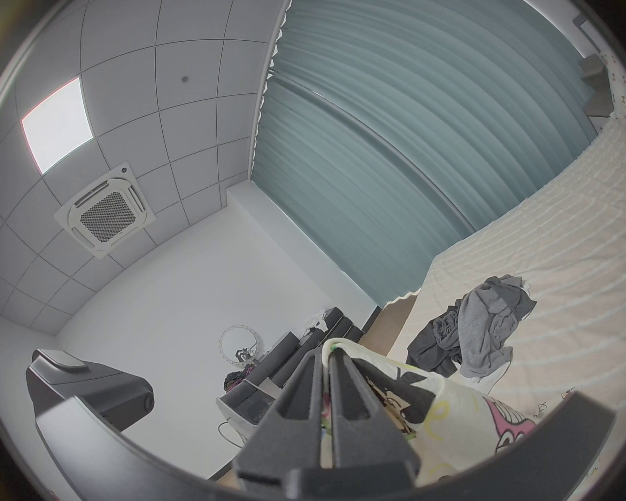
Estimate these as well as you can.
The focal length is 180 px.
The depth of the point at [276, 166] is 2.27 meters.
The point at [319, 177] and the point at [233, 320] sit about 2.04 meters from each other.
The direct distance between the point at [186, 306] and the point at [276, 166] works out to 2.20 meters.
